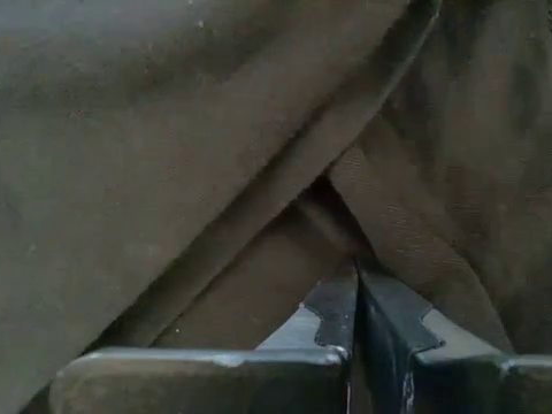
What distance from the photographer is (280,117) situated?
0.310 ft

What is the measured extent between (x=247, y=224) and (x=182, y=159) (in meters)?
0.024

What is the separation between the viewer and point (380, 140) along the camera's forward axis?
102 mm

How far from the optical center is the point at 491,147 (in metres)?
0.099

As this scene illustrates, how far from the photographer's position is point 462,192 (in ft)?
0.331

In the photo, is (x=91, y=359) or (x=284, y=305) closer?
(x=91, y=359)

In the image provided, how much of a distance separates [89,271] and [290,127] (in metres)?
0.066

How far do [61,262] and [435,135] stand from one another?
0.355 feet

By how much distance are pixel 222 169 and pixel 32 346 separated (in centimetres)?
7.1

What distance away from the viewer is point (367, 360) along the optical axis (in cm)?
8.3

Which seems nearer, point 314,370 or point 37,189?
point 314,370

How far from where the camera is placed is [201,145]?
0.099 metres

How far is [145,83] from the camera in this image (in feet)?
0.323

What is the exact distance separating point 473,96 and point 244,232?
7.4cm

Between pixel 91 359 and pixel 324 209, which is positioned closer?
pixel 91 359

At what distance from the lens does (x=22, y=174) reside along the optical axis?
0.107 meters

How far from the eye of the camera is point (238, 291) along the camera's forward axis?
0.106m

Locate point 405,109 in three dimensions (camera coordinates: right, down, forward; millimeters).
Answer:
(37, -27, 102)

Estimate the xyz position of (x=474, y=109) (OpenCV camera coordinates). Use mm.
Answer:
(56, -27, 100)

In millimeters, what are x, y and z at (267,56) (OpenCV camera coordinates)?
(-2, -37, 94)

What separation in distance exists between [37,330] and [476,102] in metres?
0.137
